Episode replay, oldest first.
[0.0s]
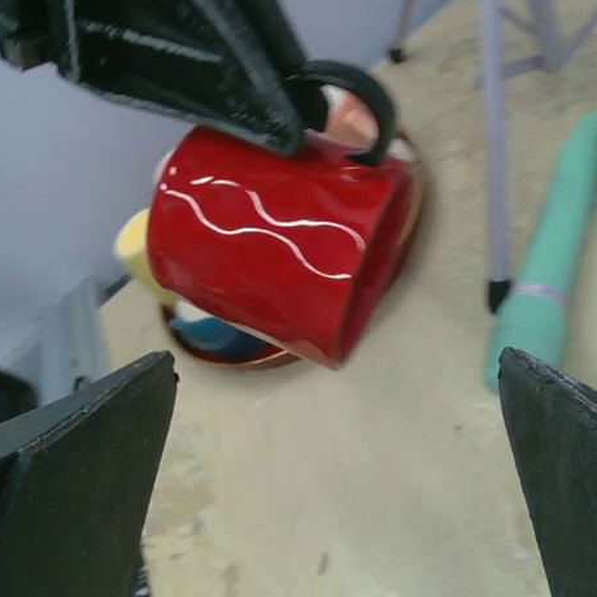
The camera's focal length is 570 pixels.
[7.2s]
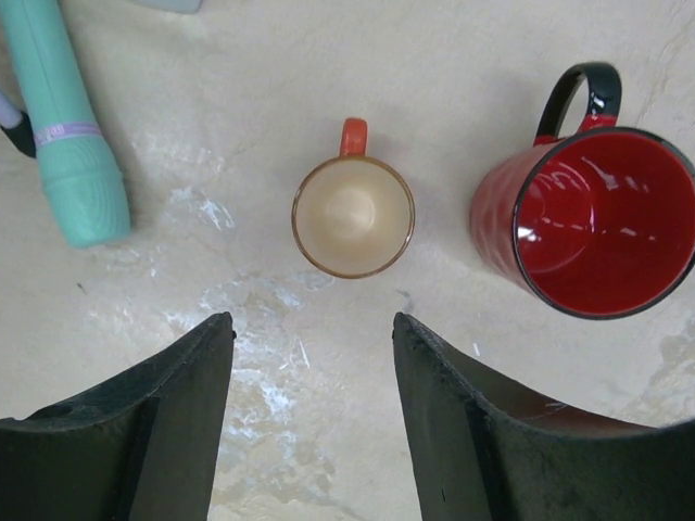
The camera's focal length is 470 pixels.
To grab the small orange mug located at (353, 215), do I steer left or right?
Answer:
Right
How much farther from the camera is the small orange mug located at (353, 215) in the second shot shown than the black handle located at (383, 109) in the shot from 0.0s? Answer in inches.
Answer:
4.4 in
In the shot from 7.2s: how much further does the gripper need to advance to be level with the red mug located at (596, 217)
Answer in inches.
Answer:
5.3 in
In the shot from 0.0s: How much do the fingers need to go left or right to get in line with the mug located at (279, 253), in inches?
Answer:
Left 0.7 in
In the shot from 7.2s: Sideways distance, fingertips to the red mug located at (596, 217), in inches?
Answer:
Right 6.8 in
